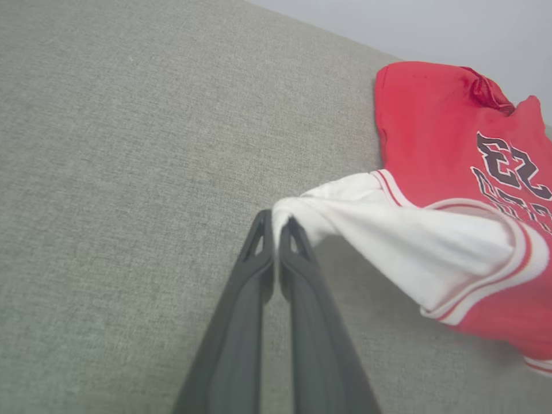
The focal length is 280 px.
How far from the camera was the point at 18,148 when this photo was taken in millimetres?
162

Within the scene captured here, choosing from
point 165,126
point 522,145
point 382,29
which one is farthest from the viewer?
point 382,29

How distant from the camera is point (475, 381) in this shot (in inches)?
6.71

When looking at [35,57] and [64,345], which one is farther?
[35,57]

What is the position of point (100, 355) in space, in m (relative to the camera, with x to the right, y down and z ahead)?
(-0.078, 0.066, 0.128)

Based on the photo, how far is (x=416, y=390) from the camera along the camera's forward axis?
6.24 inches

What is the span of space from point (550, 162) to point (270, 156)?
0.353m

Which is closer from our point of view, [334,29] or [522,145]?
[522,145]

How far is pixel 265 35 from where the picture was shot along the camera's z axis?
1.039 feet

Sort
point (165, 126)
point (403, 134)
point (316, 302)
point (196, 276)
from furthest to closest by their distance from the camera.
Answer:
point (403, 134) → point (165, 126) → point (196, 276) → point (316, 302)

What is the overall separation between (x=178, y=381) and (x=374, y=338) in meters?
0.108

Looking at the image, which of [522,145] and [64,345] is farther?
[522,145]

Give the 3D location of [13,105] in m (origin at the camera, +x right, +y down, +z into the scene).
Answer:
(-0.167, -0.065, 0.177)

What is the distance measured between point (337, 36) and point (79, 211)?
0.390 metres

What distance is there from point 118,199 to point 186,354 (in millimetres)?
91

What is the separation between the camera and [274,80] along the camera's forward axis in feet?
0.855

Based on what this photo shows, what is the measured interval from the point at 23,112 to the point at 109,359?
160 millimetres

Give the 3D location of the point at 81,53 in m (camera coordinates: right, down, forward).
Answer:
(-0.153, -0.121, 0.218)

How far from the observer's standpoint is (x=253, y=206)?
0.181 meters

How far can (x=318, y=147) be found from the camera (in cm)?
22.4

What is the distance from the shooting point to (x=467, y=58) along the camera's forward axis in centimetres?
56.6

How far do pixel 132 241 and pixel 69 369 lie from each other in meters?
0.061

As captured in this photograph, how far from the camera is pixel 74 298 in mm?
135
